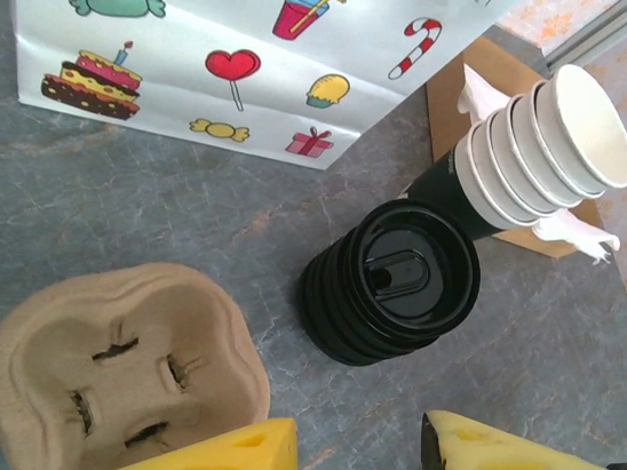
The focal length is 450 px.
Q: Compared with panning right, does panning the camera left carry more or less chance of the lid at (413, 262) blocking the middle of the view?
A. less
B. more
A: A
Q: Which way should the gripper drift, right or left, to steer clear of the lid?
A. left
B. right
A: A
